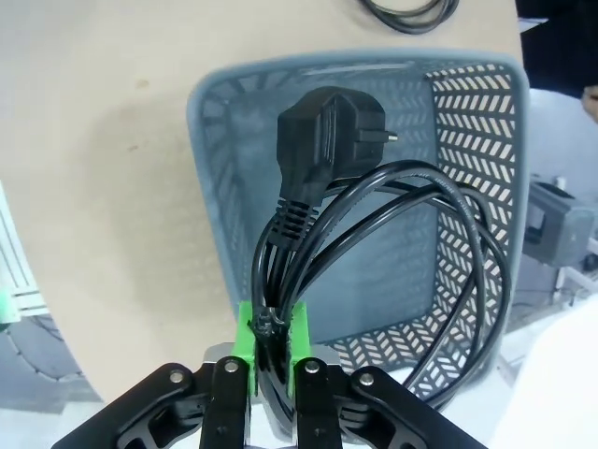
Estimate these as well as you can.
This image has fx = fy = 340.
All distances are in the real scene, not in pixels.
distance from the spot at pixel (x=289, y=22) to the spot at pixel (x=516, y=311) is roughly 1945 millimeters
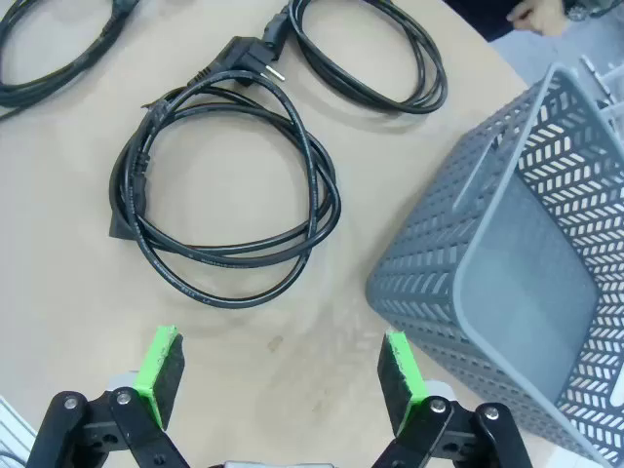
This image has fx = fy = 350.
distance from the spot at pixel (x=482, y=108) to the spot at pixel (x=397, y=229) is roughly 174 millimeters
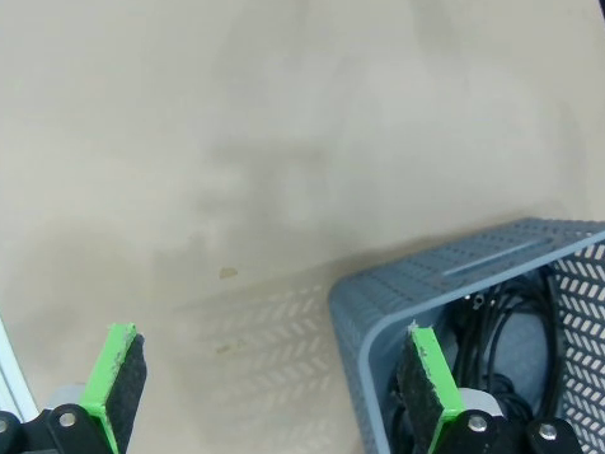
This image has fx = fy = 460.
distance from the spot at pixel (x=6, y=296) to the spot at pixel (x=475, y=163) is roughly 392 millimeters
